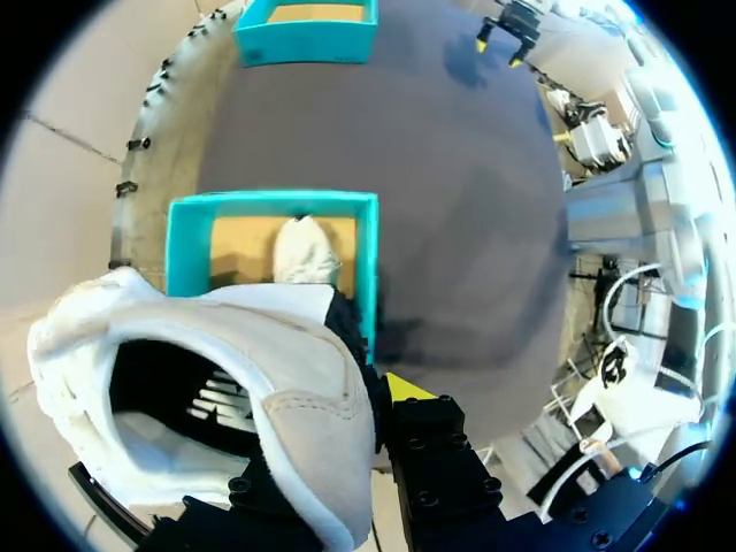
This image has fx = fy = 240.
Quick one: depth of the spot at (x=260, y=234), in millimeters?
407mm
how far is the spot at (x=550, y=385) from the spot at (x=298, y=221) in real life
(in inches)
34.5in
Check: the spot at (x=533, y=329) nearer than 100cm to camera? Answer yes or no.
yes
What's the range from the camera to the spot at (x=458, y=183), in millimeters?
472mm
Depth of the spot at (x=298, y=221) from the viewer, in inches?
14.3in
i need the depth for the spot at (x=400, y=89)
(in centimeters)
43.3cm
